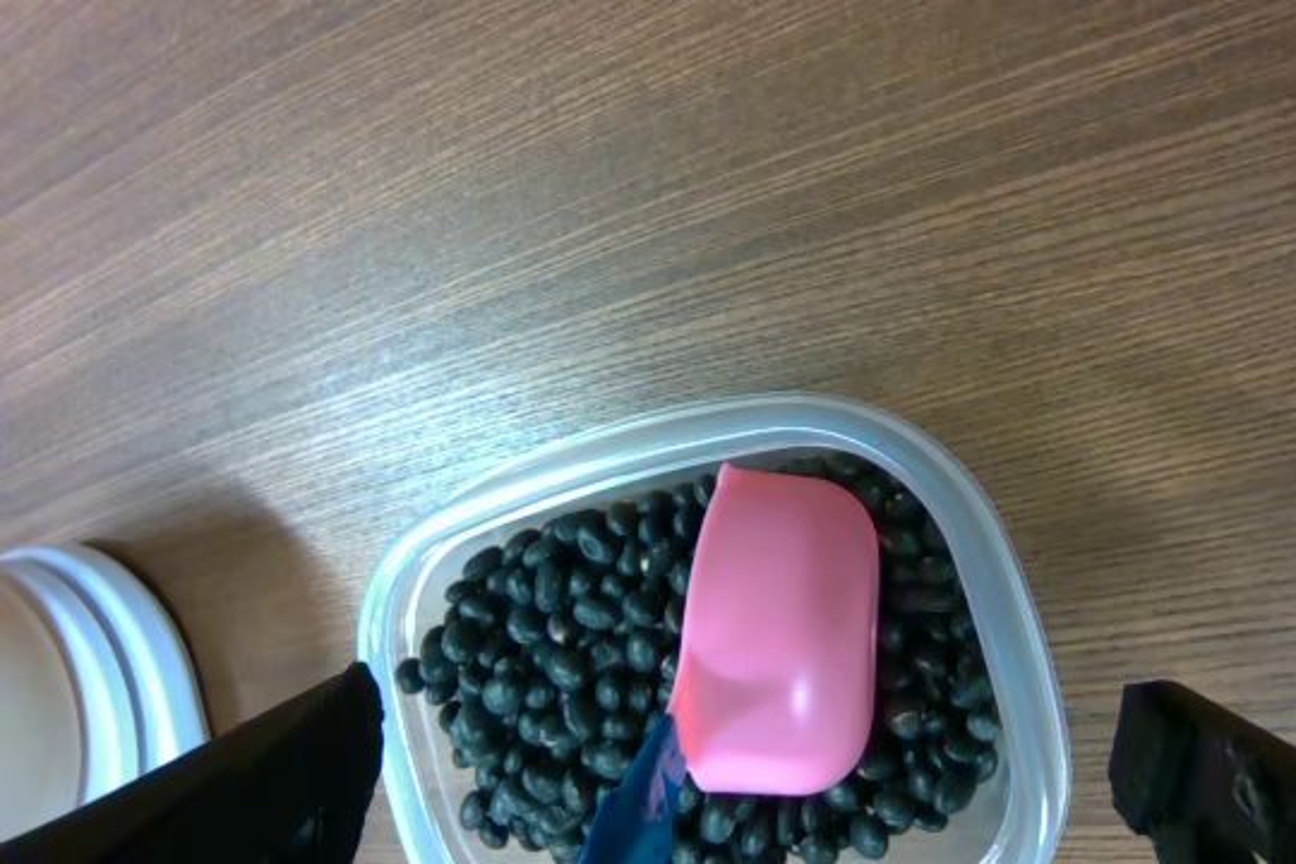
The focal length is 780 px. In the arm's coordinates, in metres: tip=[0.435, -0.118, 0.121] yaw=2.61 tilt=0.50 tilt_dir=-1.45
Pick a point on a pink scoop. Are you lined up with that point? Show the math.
Pink scoop: pixel (776, 663)
Where the gripper would land: (875, 579)
Error right in the image ≈ -0.016 m
Error up in the image ≈ -0.014 m
Image right, in the arm's axes = (cos(yaw), sin(yaw)) = (cos(2.61), sin(2.61)) = (-0.862, 0.507)
Image up, in the arm's axes = (-sin(yaw), cos(yaw)) = (-0.507, -0.862)
Move = error right × image right + error up × image up = -0.016 × (-0.862, 0.507) + (-0.014) × (-0.507, -0.862) = (0.021, 0.004) m
Target = tip + move = (0.435, -0.118) + (0.021, 0.004) = (0.456, -0.114) m
Distance to move = √(0.021² + 0.004²) = 0.021 m
Lined up (within 0.02 m)? 0.021 ≥ 0.02, so no
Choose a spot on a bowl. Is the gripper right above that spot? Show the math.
Bowl: pixel (654, 452)
Where the gripper would land: (875, 579)
Error right in the image ≈ -0.047 m
Error up in the image ≈ 0.027 m
Image right, in the arm's axes = (cos(yaw), sin(yaw)) = (cos(2.61), sin(2.61)) = (-0.862, 0.507)
Image up, in the arm's axes = (-sin(yaw), cos(yaw)) = (-0.507, -0.862)
Move = error right × image right + error up × image up = -0.047 × (-0.862, 0.507) + 0.027 × (-0.507, -0.862) = (0.027, -0.047) m
Target = tip + move = (0.435, -0.118) + (0.027, -0.047) = (0.462, -0.165) m
Distance to move = √(0.027² + (-0.047)²) = 0.054 m
Lined up (within 0.02 m)? 0.054 ≥ 0.02, so no
